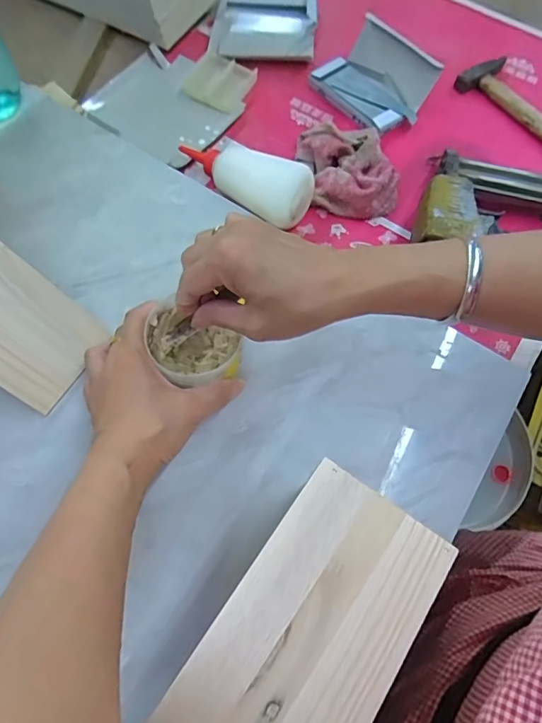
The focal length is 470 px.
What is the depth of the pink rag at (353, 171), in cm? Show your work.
Edges: (296, 159), (388, 159)
Physical span ≈ 10.1 cm
Span in the image = 388 - 296 = 92 px
Distance = focal length · physical span / span in the image = 470 · 10.1 / 92 = 51.6 cm
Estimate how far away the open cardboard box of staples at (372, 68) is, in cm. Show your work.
Edges: (328, 62), (414, 123)
Physical span ≈ 12.8 cm
Span in the image = √((414 - 328)² + (123 - 62)²) = 105 px
Distance = focal length · physical span / span in the image = 470 · 12.8 / 105 = 57.3 cm
